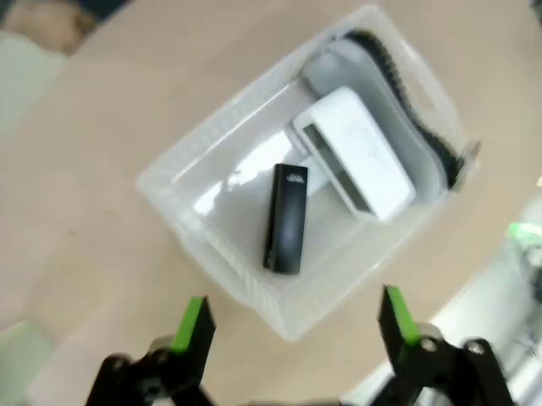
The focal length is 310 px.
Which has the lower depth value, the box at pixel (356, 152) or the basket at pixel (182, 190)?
The box
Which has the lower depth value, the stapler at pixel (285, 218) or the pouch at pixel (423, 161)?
The pouch
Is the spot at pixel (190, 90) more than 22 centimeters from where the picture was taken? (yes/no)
Yes
